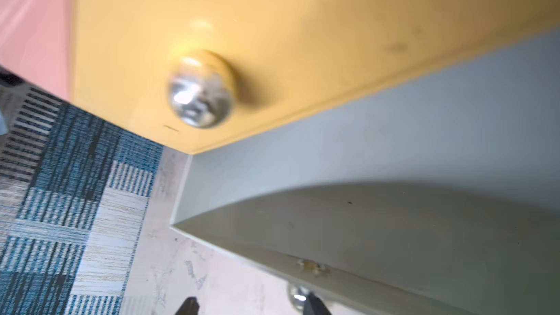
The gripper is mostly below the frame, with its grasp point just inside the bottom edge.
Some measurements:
In the wrist-mounted camera's frame, is an up or a down shift needed to point at the shiny metal knob at [201, 82]? Answer: up
How much more forward travel do the fingers need to be level with the shiny metal knob at [201, 82]? Answer: ~0.6 centimeters
I need to center on the shiny metal knob at [201, 82]. Shift left or right? Answer: left
